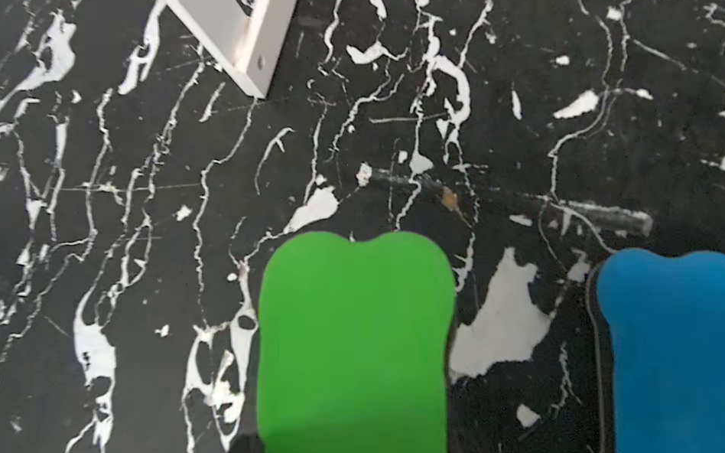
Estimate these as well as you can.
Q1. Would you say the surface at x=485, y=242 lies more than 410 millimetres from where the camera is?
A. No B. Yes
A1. A.

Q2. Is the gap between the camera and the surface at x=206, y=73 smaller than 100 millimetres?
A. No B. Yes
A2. A.

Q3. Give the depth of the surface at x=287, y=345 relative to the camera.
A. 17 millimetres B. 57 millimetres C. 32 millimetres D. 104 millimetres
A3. D.

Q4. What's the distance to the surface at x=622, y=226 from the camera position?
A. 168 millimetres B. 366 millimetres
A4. A.

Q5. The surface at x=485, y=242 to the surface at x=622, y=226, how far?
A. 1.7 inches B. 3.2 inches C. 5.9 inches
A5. A.

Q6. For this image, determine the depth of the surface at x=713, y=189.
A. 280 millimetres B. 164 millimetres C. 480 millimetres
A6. B.

